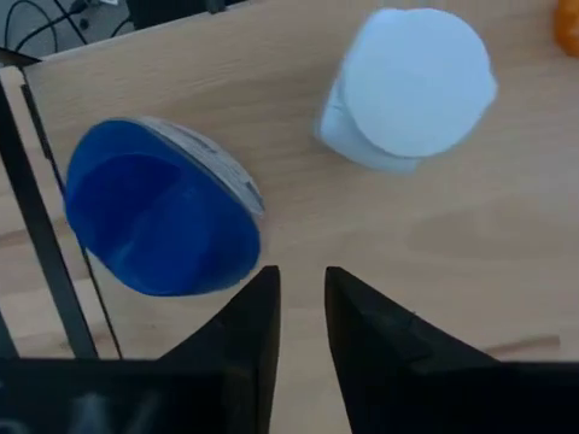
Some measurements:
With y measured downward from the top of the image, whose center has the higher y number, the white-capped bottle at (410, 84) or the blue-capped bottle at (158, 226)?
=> The blue-capped bottle.
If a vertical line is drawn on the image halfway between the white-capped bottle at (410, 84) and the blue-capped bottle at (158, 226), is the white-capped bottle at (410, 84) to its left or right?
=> Right.
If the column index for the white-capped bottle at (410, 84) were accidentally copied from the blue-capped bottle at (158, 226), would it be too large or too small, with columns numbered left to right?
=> Too small.
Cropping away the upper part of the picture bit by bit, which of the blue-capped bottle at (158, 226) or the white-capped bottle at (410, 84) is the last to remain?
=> The blue-capped bottle.
